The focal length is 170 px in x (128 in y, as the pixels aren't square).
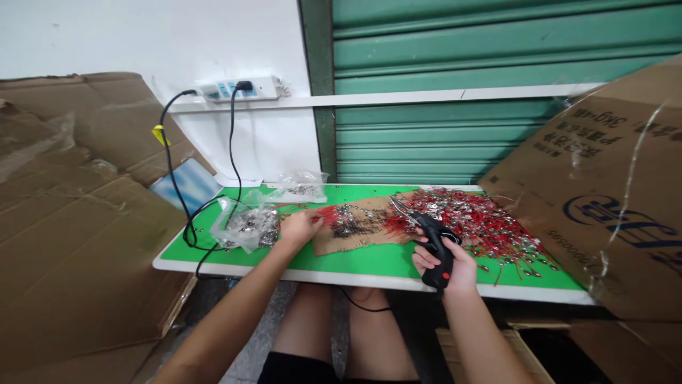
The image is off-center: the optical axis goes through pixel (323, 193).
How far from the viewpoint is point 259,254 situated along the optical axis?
42.9 centimetres

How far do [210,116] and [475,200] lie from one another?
0.839m

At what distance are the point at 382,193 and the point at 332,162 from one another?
0.221 metres

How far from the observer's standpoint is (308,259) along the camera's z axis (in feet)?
1.307

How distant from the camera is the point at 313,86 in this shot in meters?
0.378

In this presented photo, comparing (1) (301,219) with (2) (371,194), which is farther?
(2) (371,194)

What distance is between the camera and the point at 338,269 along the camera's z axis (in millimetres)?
370

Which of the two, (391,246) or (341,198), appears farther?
(341,198)

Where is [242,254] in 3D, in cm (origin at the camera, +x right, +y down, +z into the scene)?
(-21.2, 21.2, 43.4)

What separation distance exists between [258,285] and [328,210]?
11.40 inches

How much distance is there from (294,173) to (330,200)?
18.2cm

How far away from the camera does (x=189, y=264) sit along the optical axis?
0.441 meters

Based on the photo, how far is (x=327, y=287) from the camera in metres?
0.475

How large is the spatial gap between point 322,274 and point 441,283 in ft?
0.718

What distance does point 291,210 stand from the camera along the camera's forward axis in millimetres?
533

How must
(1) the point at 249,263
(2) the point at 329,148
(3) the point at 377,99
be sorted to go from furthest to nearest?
(2) the point at 329,148
(1) the point at 249,263
(3) the point at 377,99

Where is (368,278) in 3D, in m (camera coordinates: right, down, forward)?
(0.094, 0.238, 0.349)

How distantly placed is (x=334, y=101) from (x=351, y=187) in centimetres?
33.9

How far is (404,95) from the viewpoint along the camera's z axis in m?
0.369

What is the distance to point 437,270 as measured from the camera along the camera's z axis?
0.300 metres

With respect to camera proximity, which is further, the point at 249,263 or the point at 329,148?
the point at 329,148

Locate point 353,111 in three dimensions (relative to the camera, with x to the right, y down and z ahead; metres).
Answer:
(0.074, -0.276, 0.427)

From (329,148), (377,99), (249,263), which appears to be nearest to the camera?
(377,99)
